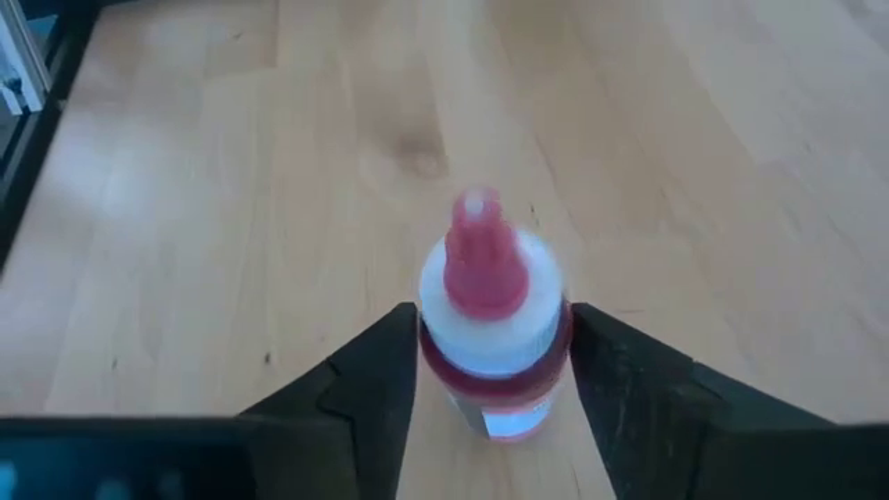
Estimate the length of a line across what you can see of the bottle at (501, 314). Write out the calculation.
True size ≈ 3.2 cm
Edge pixels: (422, 312), (570, 316)
Apparent size = sqrt((570 - 422)^2 + (316 - 312)^2) = 148 px
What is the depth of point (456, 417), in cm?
16.4
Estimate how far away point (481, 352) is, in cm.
8.5
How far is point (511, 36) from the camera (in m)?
0.256
